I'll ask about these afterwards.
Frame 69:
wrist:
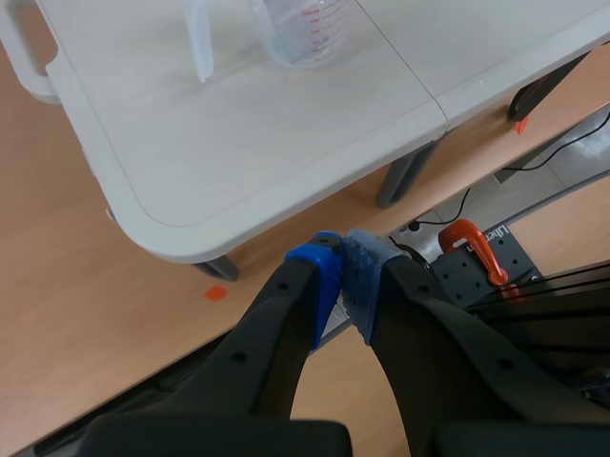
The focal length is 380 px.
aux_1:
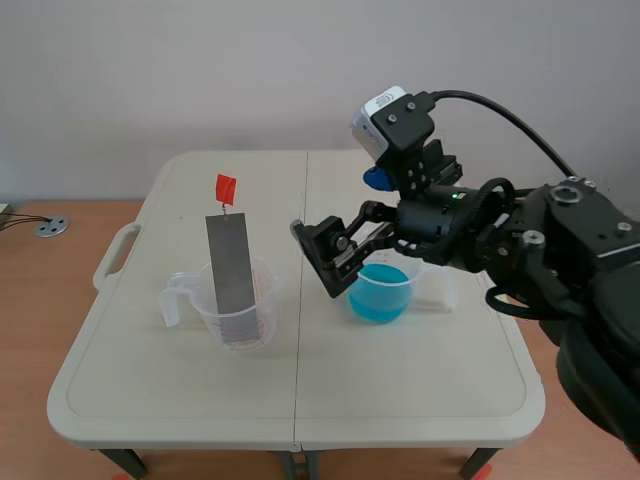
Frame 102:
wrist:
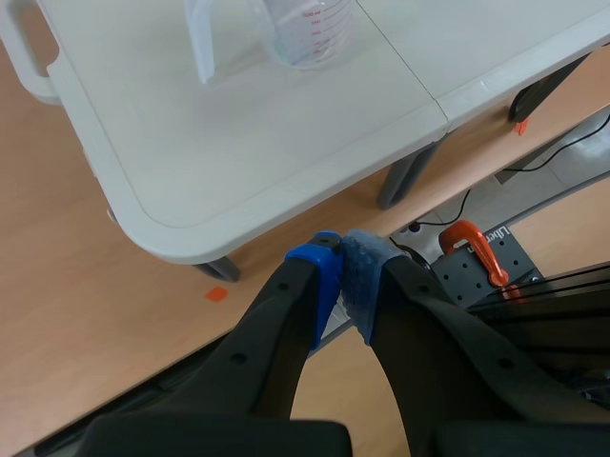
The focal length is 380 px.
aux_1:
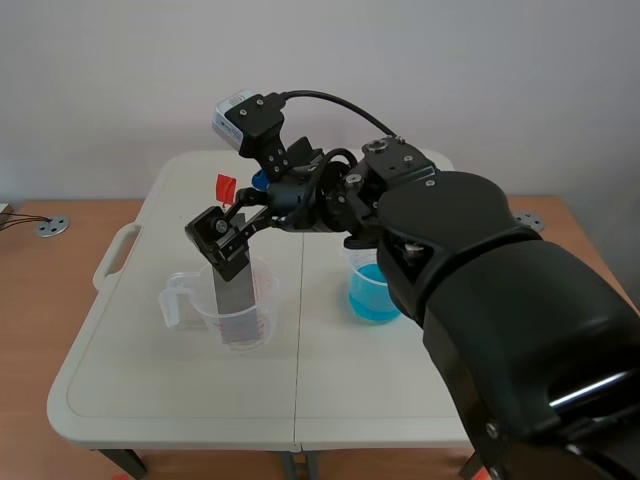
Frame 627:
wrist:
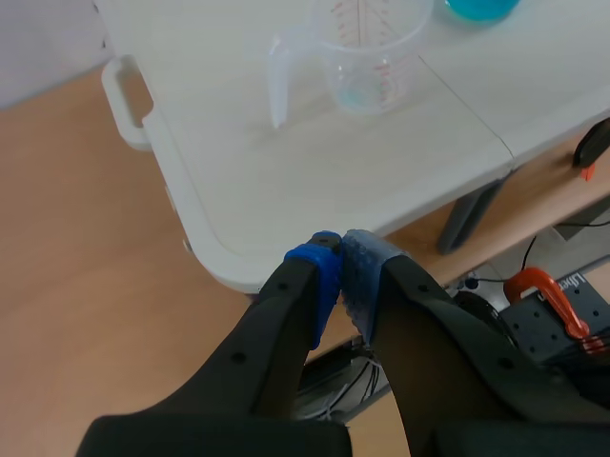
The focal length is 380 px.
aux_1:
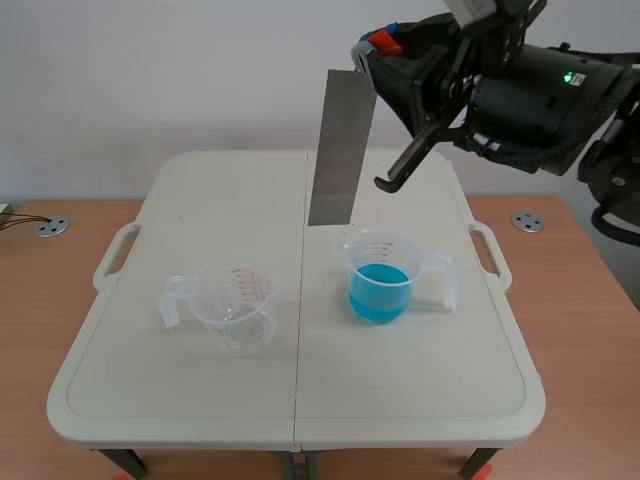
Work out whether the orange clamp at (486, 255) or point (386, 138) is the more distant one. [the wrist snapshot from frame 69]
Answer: The orange clamp at (486, 255), by depth.
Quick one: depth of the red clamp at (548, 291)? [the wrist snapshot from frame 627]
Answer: The camera is 44.2 cm from the red clamp at (548, 291).
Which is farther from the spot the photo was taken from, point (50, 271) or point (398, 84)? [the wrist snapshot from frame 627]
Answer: Point (50, 271) is more distant.
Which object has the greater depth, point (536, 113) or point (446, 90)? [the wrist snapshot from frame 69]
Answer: I think point (536, 113).
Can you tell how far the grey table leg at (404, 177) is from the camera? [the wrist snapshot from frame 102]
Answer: The depth is 42.7 cm.
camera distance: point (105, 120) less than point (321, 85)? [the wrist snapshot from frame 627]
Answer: no
